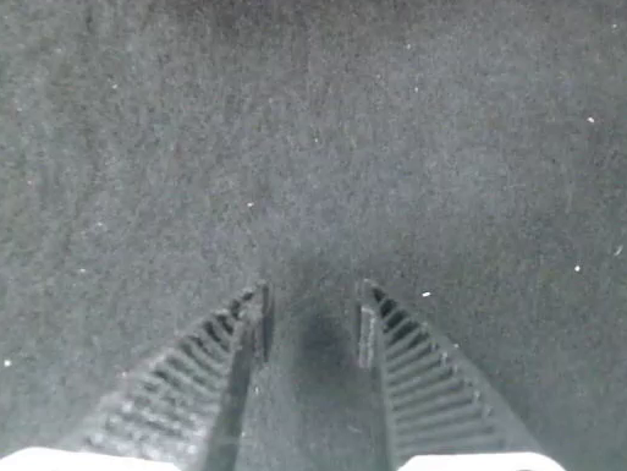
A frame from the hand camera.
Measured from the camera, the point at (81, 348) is 140 mm away.
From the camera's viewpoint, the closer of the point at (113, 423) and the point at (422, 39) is the point at (113, 423).
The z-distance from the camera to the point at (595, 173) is 142 mm.
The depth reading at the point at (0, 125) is 143 mm.
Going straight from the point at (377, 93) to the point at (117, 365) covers 95 mm.
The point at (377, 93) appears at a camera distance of 144 mm.
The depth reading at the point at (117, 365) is 139 mm.
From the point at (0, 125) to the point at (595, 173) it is 153 mm.
